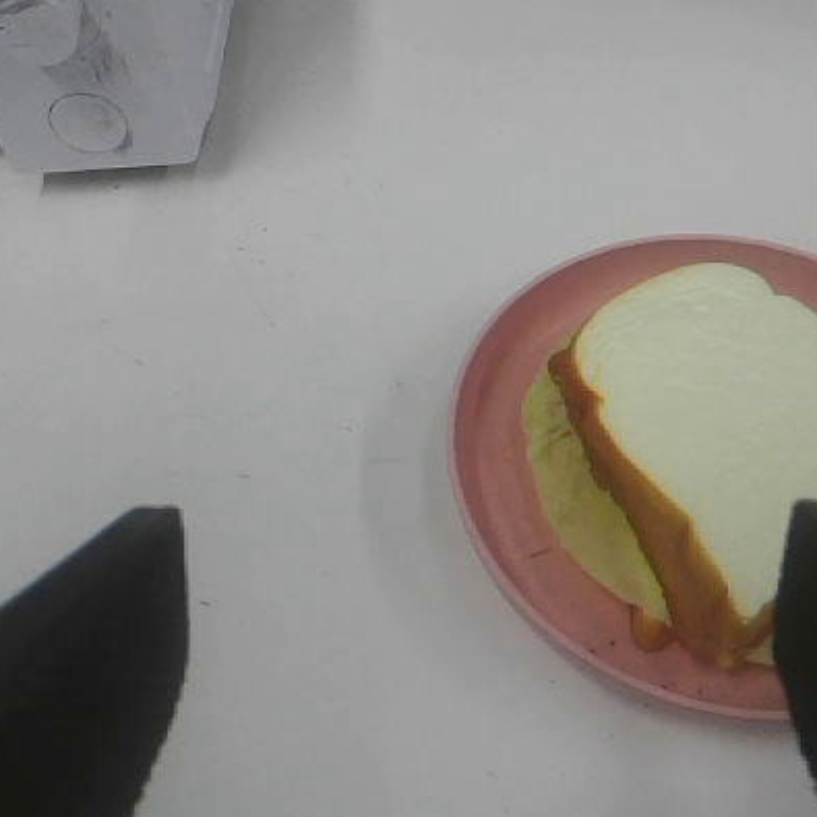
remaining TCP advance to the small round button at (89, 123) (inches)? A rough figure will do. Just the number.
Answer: 16
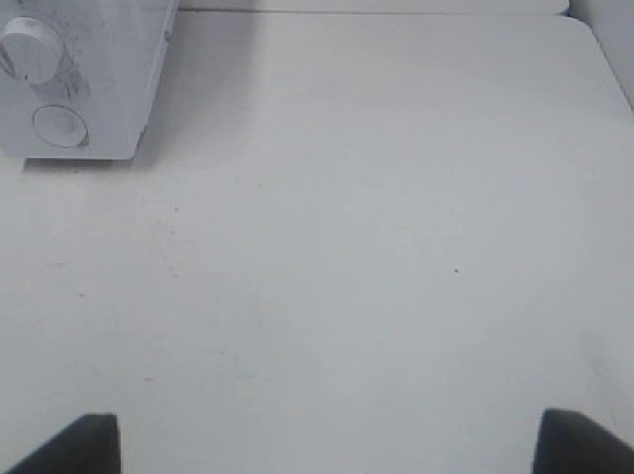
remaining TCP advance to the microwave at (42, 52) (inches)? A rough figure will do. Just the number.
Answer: 14
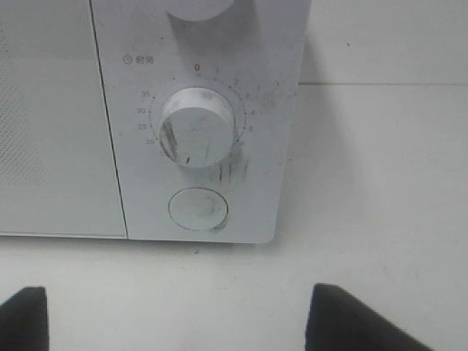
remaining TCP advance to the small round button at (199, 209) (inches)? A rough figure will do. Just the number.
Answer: 6
